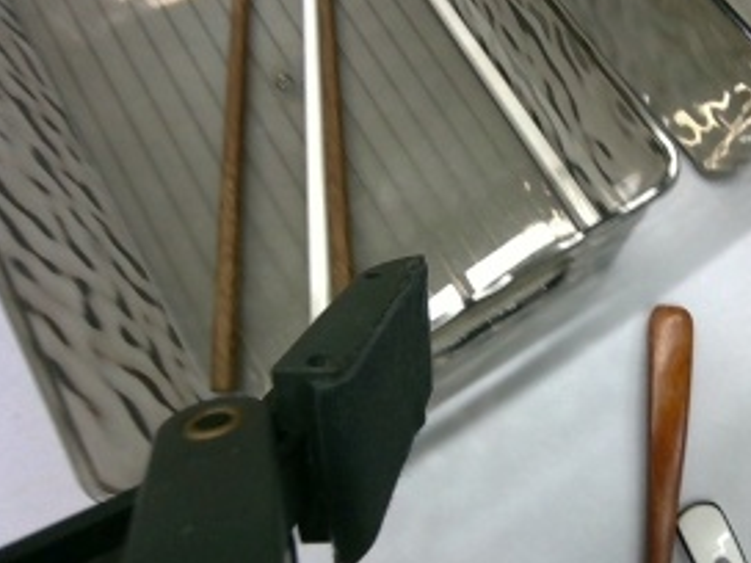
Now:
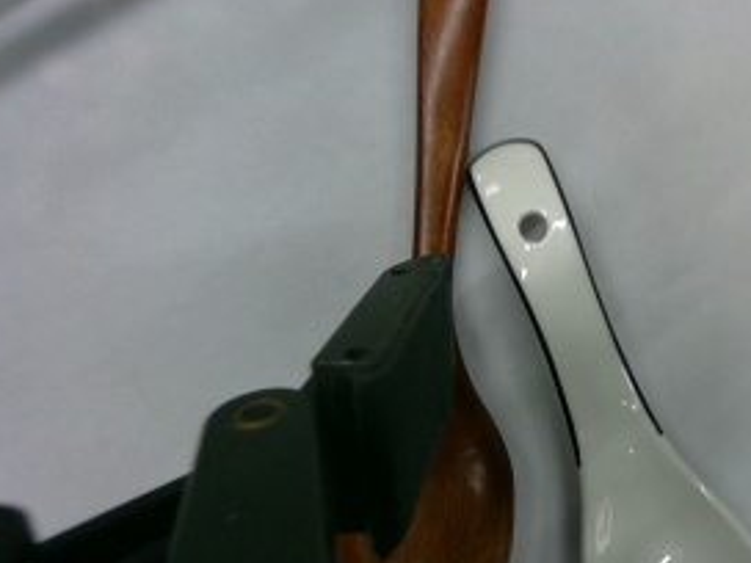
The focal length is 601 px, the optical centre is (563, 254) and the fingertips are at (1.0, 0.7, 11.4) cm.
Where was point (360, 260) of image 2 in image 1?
out of view
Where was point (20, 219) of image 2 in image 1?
[404, 555]
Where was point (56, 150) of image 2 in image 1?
[429, 510]
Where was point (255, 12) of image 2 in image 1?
[546, 420]
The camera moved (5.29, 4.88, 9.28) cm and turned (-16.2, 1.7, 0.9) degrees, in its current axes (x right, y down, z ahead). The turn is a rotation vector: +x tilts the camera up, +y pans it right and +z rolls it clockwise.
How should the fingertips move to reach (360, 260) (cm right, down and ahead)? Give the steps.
In image 1: out of view, so can't triangulate
Depth: about 12.8 cm
Right of the camera = (x - centre x) * depth / focal length = (360 - 563) * 12.8 / 601 = -4.3 cm
Down from the camera = (y - centre y) * depth / focal length = (260 - 254) * 12.8 / 601 = 0.1 cm
Offset = (right, down, depth) - fingertips = (-4.3, 0.1, 12.8) - (1.0, 0.7, 11.4) = (-5.3, -0.6, 1.4) cm
Between the fingers? no
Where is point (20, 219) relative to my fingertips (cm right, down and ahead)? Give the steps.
In image 1: (404, 555)
Lens distortion: small
Without the rotation = (404, 555) rotated by (16.2, -1.7, -0.9) degrees = (403, 368)
Disparity in x = 403 - 20 = 383 px
Pixels from centre = 403 - 563 = -160 px
Depth = (focal length * move right - pixels from centre * move ahead) / disparity = (601 * 5.29 - (-160) * 9.28) / 383 = (3179.29 - (-1484.8)) / 383 = 4664.09 / 383 = 12.2 cm
Right of the camera = (x - centre x) * depth / focal length = (20 - 563) * 12.2 / 601 = -11.0 cm
Down from the camera = (y - centre y) * depth / focal length = (219 - 254) * 12.2 / 601 = -0.7 cm
Offset = (right, down, depth) - fingertips = (-11.0, -0.7, 12.2) - (1.0, 0.7, 11.4) = (-12.0, -1.4, 0.8) cm
Between the fingers? no
